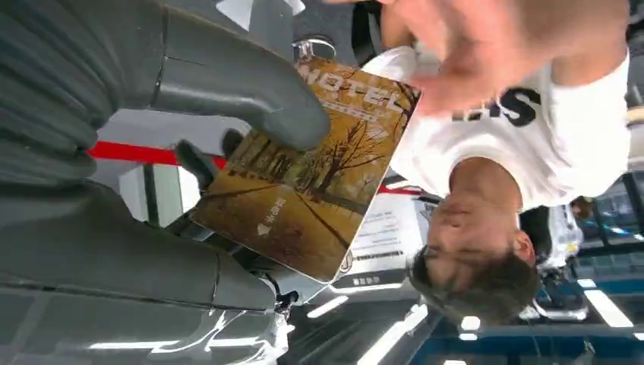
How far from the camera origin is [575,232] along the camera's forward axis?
155.1 centimetres

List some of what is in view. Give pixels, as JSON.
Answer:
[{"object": "brown hotel card", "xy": [307, 171]}]

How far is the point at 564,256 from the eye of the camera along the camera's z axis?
4.895 feet
